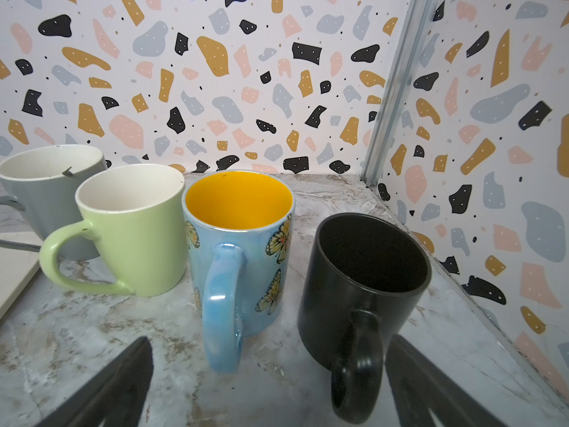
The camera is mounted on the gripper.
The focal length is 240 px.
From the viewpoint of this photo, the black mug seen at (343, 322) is 16 cm away.
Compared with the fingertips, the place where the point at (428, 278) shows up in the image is higher.
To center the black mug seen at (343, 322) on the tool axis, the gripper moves 5 cm to the right and 5 cm down.
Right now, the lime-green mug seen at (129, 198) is 20 cm from the gripper tips.
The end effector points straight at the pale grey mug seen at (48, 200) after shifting 20 cm to the left and 0 cm up.
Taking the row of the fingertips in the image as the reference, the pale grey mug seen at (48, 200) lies above it.
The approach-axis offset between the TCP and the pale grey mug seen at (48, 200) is 13 cm.
